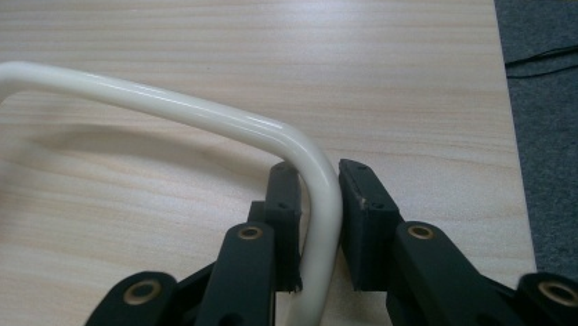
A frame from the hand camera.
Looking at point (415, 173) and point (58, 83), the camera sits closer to point (58, 83).
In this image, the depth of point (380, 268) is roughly 7.4 cm.
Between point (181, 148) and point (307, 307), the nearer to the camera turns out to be point (307, 307).
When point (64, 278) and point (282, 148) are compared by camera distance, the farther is point (64, 278).
